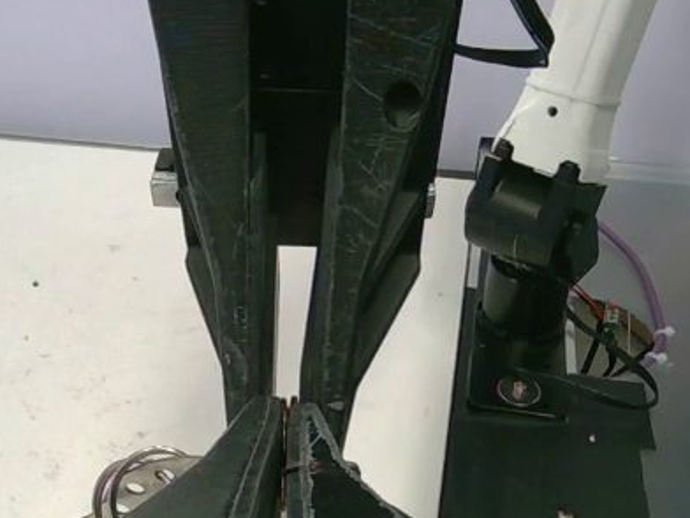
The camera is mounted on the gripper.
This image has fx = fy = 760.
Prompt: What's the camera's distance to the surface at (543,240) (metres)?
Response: 0.500 metres

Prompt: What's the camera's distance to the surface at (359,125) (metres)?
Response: 0.160 metres

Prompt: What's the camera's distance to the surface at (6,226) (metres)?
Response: 0.732 metres

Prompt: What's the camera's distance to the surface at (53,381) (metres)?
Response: 0.559 metres

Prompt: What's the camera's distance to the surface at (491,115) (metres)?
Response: 0.848 metres

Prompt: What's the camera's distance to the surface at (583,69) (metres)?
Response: 0.479 metres

